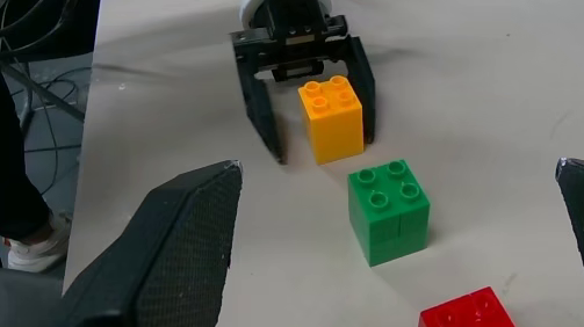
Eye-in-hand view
The green cube @ (389,205) sits toward which compass direction, east or west, if this photo was taken with the camera level and looking north?
East
Sweeping a ruler's edge bottom-to-top across the picture, which object does it meet first, the green cube @ (389,205) or the orange-yellow cube @ (332,109)?
The green cube
Which of the image's two halves, left or right, should you print if you want the green cube @ (389,205) out of the print?
Left
When handing tools across in bottom-to-top image order, which of the orange-yellow cube @ (332,109) or the green cube @ (389,205) passes over last?
The orange-yellow cube
